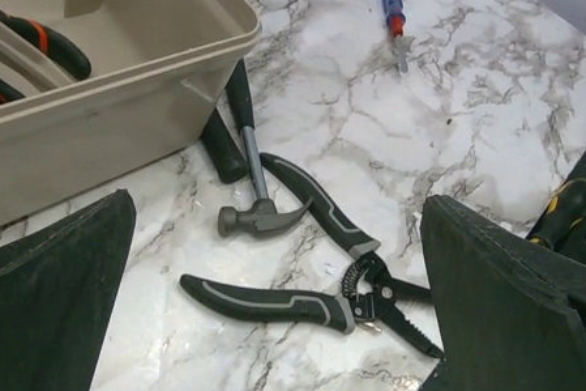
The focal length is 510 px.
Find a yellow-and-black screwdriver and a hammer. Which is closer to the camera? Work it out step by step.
Yellow-and-black screwdriver: at (565, 209), depth ≈ 43.8 cm
Hammer: at (261, 221), depth ≈ 32.0 cm
Comparison: 32.0 < 43.8
Closer: hammer
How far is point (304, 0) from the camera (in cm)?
52.3
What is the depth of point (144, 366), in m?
0.260
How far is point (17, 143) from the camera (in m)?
0.222
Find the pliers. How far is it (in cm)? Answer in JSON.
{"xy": [351, 307], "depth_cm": 31.2}
